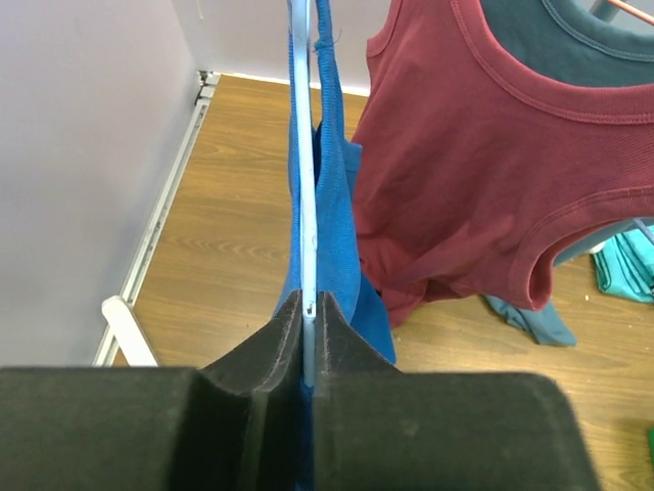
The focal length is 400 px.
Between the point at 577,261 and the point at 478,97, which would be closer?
the point at 478,97

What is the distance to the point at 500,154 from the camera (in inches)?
12.34

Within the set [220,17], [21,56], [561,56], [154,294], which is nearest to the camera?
[561,56]

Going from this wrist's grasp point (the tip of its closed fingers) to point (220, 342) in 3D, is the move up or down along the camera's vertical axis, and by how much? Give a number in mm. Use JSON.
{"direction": "down", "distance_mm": 104}

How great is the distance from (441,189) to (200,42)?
512mm

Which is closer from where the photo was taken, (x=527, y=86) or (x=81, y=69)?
(x=527, y=86)

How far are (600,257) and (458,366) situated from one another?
0.870ft

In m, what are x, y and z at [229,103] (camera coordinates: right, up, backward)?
(-0.171, 0.250, -0.681)

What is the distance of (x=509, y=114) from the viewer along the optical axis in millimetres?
283

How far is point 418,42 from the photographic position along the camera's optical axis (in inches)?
13.09

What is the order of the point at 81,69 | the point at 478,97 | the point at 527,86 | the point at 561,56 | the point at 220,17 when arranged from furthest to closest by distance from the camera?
the point at 220,17
the point at 81,69
the point at 561,56
the point at 478,97
the point at 527,86

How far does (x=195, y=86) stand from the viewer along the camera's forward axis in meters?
0.711

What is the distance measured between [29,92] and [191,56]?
363mm

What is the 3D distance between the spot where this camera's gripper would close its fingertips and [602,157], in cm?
20.4

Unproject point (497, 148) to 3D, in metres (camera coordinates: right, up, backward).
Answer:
(0.132, 0.080, -0.313)

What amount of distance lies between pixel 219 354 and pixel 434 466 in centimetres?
53.6

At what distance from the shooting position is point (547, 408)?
3.2 cm

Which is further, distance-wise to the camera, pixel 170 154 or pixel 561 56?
pixel 170 154

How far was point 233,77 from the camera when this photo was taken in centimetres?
70.4

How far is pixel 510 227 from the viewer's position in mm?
345

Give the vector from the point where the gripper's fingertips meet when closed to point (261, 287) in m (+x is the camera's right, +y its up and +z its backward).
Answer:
(-0.090, -0.034, -0.412)

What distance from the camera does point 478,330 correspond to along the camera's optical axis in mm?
542

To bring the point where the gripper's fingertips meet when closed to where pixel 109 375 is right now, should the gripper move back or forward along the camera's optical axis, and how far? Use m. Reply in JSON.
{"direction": "back", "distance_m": 0.115}

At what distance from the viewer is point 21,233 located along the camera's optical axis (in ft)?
1.309

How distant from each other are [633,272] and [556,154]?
16.28 inches

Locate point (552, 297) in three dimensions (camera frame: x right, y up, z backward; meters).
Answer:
(0.314, -0.066, -0.560)

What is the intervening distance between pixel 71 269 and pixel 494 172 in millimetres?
478
